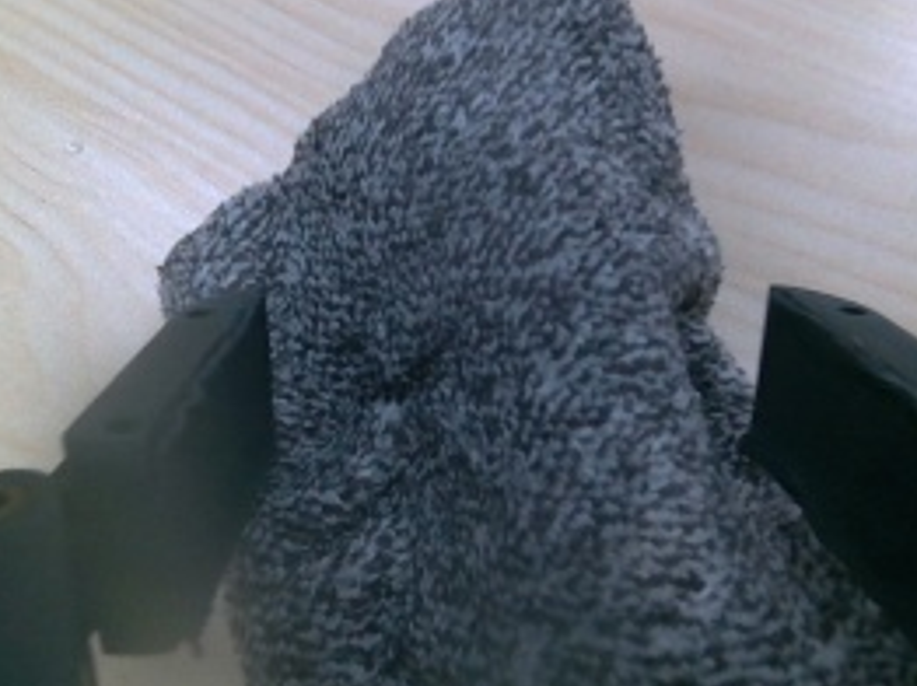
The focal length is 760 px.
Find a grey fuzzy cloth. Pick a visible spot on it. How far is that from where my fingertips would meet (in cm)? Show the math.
Where the fingertips would meet: pixel (506, 348), depth ≈ 11.2 cm
Grey fuzzy cloth: pixel (526, 547), depth ≈ 7.7 cm
Ahead = object depth - fingertip depth = 7.7 - 11.2 = -3.5 cm
Right of the fingertips ≈ -0.1 cm
Down from the fingertips ≈ 1.8 cm
Distance = sqrt(ahead^2 + right^2 + down^2) = sqrt((-3.5)^2 + (-0.1)^2 + 1.8^2) = 3.9 cm
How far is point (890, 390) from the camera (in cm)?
7.3
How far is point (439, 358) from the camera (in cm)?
9.0
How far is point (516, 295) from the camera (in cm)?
8.5
